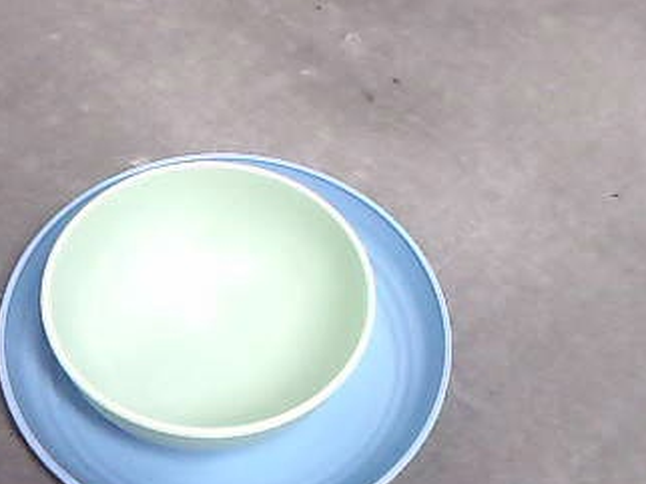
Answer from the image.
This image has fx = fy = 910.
Input: Tell me the distance between the camera and the point at (x=578, y=428). Tell me briefly.
Output: Close to 42.7 cm.
Input: What's the camera depth reading for the point at (x=291, y=252)? Answer in a sentence.
Output: It's about 44.6 cm away.
Input: Distance of the point at (x=291, y=252) relative to the point at (x=424, y=450)? Tell me briefly.
Output: About 11.3 cm.
Input: How far into the scene is the point at (x=424, y=450), counting from the camera? Answer in a sentence.
Output: I'd say 41.3 cm.
Input: Depth comparison between the point at (x=552, y=320) and the point at (x=119, y=402): which is farther? Answer in a sentence.
Output: The point at (x=552, y=320) is further.
Input: Report the depth value at the point at (x=273, y=282). Answer in a sentence.
Output: I'd say 44.3 cm.
Input: what depth is the point at (x=153, y=197) at
Answer in a sentence.
Output: It's about 44.7 cm away.
